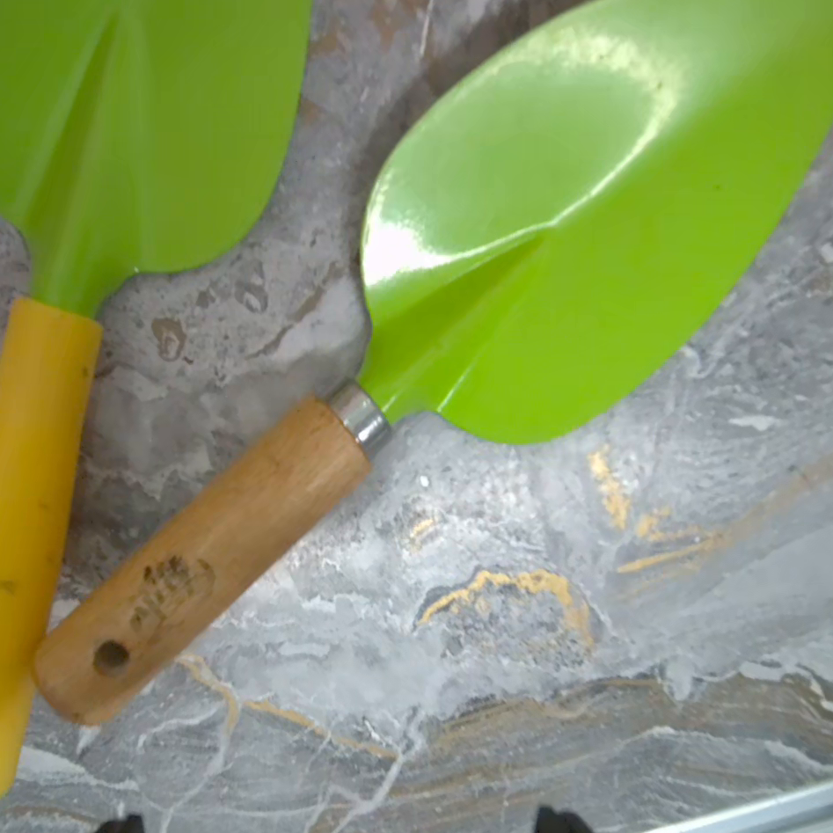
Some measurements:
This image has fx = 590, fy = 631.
> Is the green shovel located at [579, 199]'s pixel x-coordinate greater than half the image width? Answer in JSON.
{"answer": "yes"}
> If the camera image were flipped horizontally, on which side of the green shovel would the wooden handle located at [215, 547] appear, left or right? Answer in JSON.
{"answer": "right"}
> Suppose the wooden handle gets flicked horizontally so it leaves the picture as soon as possible. Does it go left or right? Answer in JSON.
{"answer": "left"}
